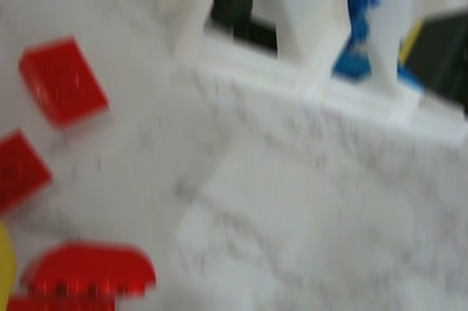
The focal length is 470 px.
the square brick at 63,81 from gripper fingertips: 21.0 centimetres.
